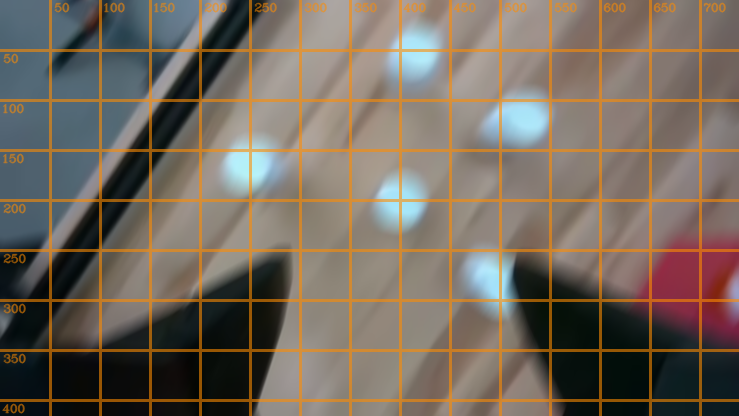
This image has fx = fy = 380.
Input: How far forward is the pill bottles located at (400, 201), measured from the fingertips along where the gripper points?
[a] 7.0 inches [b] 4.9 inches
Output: a
